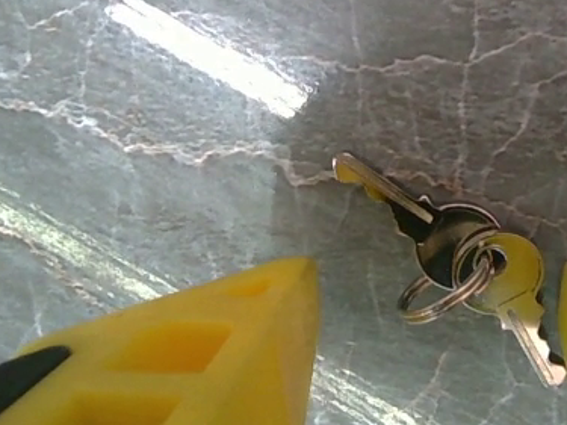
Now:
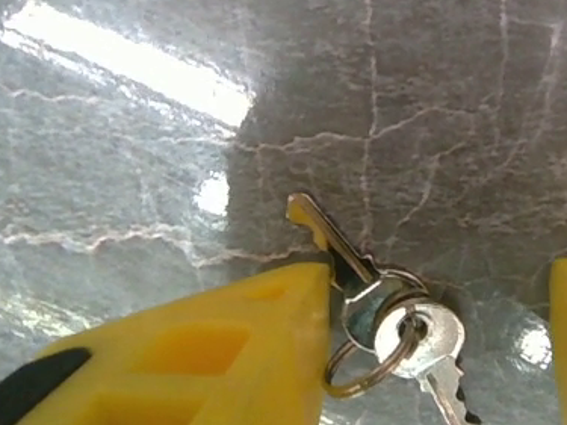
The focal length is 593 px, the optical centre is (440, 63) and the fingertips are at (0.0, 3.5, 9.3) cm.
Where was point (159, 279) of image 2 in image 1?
[260, 195]
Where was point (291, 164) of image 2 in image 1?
[389, 86]
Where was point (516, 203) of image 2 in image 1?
out of view
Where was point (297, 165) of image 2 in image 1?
[395, 88]
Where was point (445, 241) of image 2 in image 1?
[541, 174]
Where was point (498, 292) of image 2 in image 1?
out of view
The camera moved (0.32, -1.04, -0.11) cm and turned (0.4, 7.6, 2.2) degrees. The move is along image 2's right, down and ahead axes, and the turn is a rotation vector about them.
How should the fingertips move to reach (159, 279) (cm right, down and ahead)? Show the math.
In image 1: (260, 195)
Lens distortion: small
Corrected for the turn = (260, 195) rotated by (-0.4, -7.6, -2.2) degrees = (175, 215)
Disparity in y = 215 - 279 = -64 px
Pixels from centre = 215 - 63 = 152 px
Depth = (focal length * move down - pixels from centre * move ahead) / disparity = (593 * (-1.04) - 152 * (-0.11)) / (-64) = (-616.72 - (-16.72)) / (-64) = -600 / (-64) = 9.4 cm
Right of the camera = (x - centre x) * depth / focal length = (159 - 440) * 9.4 / 593 = -4.5 cm
Down from the camera = (y - centre y) * depth / focal length = (279 - 63) * 9.4 / 593 = 3.4 cm
From the fingertips = (right, down, depth) - fingertips = (-4.5, 3.4, 9.4) - (0.0, 3.5, 9.3) = (-4.5, -0.1, 0.1) cm
Between the fingers? maybe
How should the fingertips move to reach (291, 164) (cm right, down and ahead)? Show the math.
In image 1: (389, 86)
Lens distortion: small
Corrected for the turn = (389, 86) rotated by (-0.4, -7.6, -2.2) degrees = (309, 94)
Disparity in y = 94 - 164 = -70 px
Pixels from centre = 94 - 63 = 31 px
Depth = (focal length * move down - pixels from centre * move ahead) / disparity = (593 * (-1.04) - 31 * (-0.11)) / (-70) = (-616.72 - (-3.41)) / (-70) = -613.31 / (-70) = 8.8 cm
Right of the camera = (x - centre x) * depth / focal length = (291 - 440) * 8.8 / 593 = -2.2 cm
Down from the camera = (y - centre y) * depth / focal length = (164 - 63) * 8.8 / 593 = 1.5 cm
From the fingertips = (right, down, depth) - fingertips = (-2.2, 1.5, 8.8) - (0.0, 3.5, 9.3) = (-2.2, -2.0, -0.5) cm
Between the fingers? no
